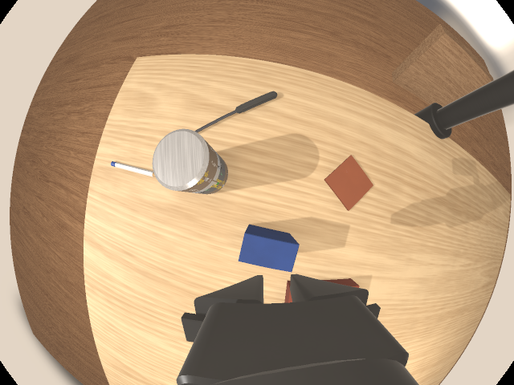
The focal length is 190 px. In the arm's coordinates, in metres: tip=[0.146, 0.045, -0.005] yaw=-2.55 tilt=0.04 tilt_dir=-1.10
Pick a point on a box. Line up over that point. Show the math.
Box: at (268, 249)
Where the gripper would land: (270, 250)
Error right in the image: about -0.002 m
Error up in the image: about 0.002 m
Image right, in the arm's axes = (cos(yaw), sin(yaw)) = (cos(-2.55), sin(-2.55)) = (-0.830, -0.558)
Image up, in the arm's axes = (-sin(yaw), cos(yaw)) = (0.558, -0.830)
Move = error right * image right + error up * image up = -0.002 * (-0.830, -0.558) + 0.002 * (0.558, -0.830) = (0.003, -0.001) m
Goal = tip + move = (0.146, 0.045) + (0.003, -0.001) = (0.149, 0.044) m
Distance to move = sqrt(0.003^2 + (-0.001)^2) = 0.003 m
Lined up before the move (within 0.02 m)? 0.003 < 0.02, so yes
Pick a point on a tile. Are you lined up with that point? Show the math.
Tile: at (348, 182)
Where the gripper would land: (270, 250)
Error right in the image: about 0.135 m
Error up in the image: about 0.085 m
Image right, in the arm's axes = (cos(yaw), sin(yaw)) = (cos(-2.55), sin(-2.55)) = (-0.830, -0.558)
Image up, in the arm's axes = (-sin(yaw), cos(yaw)) = (0.558, -0.830)
Move = error right * image right + error up * image up = 0.135 * (-0.830, -0.558) + 0.085 * (0.558, -0.830) = (-0.065, -0.146) m
Goal = tip + move = (0.146, 0.045) + (-0.065, -0.146) = (0.081, -0.101) m
Distance to move = sqrt((-0.065)^2 + (-0.146)^2) = 0.160 m
Lined up (within 0.02 m)? 0.160 >= 0.02, so no
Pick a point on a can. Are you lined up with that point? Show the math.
Can: at (189, 164)
Where the gripper would land: (270, 250)
Error right in the image: about -0.081 m
Error up in the image: about 0.095 m
Image right, in the arm's axes = (cos(yaw), sin(yaw)) = (cos(-2.55), sin(-2.55)) = (-0.830, -0.558)
Image up, in the arm's axes = (-sin(yaw), cos(yaw)) = (0.558, -0.830)
Move = error right * image right + error up * image up = -0.081 * (-0.830, -0.558) + 0.095 * (0.558, -0.830) = (0.120, -0.034) m
Goal = tip + move = (0.146, 0.045) + (0.120, -0.034) = (0.266, 0.011) m
Distance to move = sqrt(0.120^2 + (-0.034)^2) = 0.125 m
Lined up (within 0.02 m)? 0.125 >= 0.02, so no
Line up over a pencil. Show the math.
Pencil: at (132, 168)
Where the gripper would land: (270, 250)
Error right in the image: about -0.242 m
Error up in the image: about 0.117 m
Image right, in the arm's axes = (cos(yaw), sin(yaw)) = (cos(-2.55), sin(-2.55)) = (-0.830, -0.558)
Image up, in the arm's axes = (-sin(yaw), cos(yaw)) = (0.558, -0.830)
Move = error right * image right + error up * image up = -0.242 * (-0.830, -0.558) + 0.117 * (0.558, -0.830) = (0.266, 0.038) m
Goal = tip + move = (0.146, 0.045) + (0.266, 0.038) = (0.412, 0.083) m
Distance to move = sqrt(0.266^2 + 0.038^2) = 0.269 m
Lined up before the move (within 0.02 m)? 0.269 >= 0.02, so no
